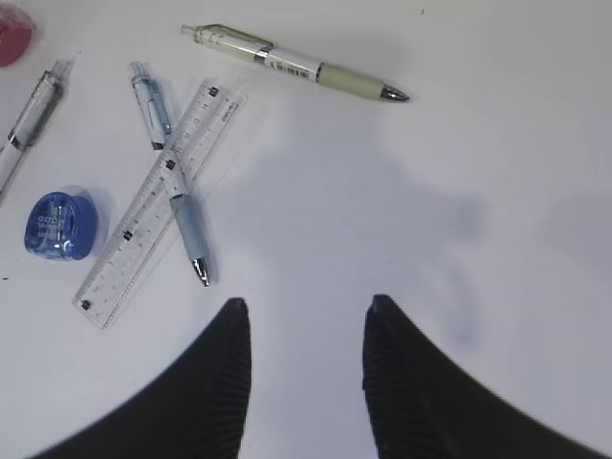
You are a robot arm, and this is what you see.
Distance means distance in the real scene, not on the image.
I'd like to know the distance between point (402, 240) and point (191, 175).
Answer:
12.9 centimeters
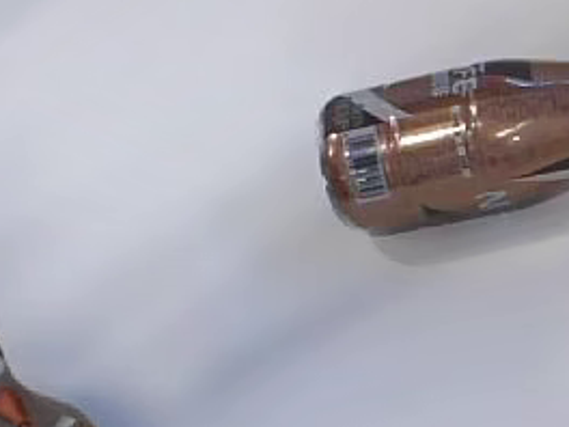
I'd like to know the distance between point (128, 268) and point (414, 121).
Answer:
17.3 centimeters
